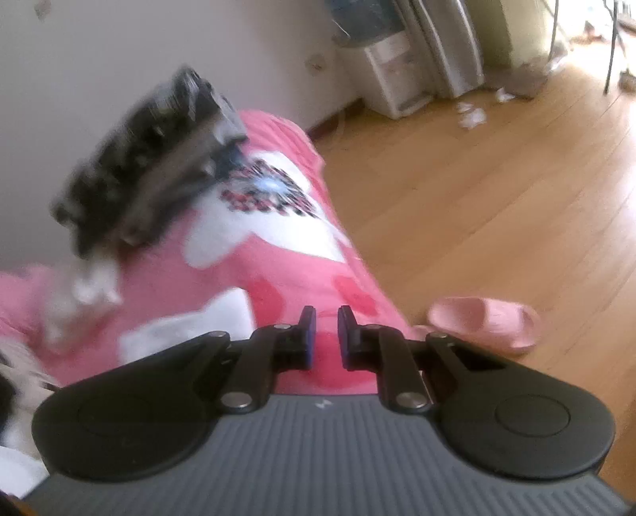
| camera depth of the spot at (384,146) (millimetres) | 1140 |
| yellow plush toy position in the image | yellow plush toy not found |
| pixel of the pink blanket | (278,261) |
